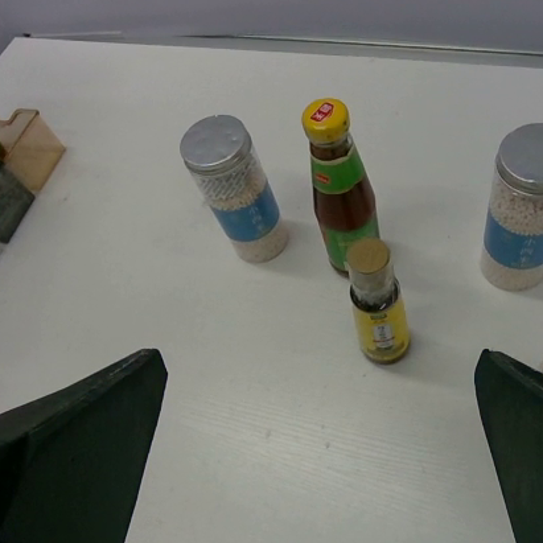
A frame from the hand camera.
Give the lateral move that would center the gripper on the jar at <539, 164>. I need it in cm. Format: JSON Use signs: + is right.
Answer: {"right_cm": 15.0}
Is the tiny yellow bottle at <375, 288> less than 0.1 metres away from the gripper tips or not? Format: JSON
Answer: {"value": false}
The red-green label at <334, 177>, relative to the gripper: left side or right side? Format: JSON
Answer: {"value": "right"}
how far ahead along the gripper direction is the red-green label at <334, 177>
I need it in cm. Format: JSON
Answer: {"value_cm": 23.4}
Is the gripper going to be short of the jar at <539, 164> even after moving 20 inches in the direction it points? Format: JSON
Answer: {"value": false}
